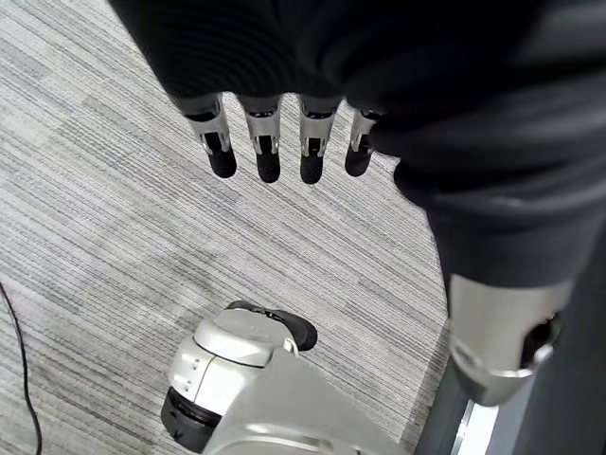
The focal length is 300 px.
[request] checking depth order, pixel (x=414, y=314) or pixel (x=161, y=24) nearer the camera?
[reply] pixel (x=161, y=24)
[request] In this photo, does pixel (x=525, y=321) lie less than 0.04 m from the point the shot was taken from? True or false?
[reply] false
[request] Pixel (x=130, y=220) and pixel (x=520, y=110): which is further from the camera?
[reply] pixel (x=130, y=220)
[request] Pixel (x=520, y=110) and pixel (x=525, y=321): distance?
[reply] 0.046 m
